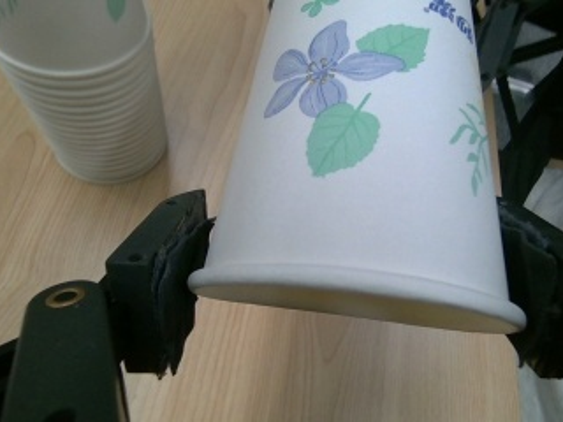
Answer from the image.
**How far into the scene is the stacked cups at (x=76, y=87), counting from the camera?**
177 millimetres

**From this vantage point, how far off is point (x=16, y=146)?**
253 millimetres

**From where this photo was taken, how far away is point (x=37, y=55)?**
162 millimetres

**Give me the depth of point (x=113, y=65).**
177 millimetres

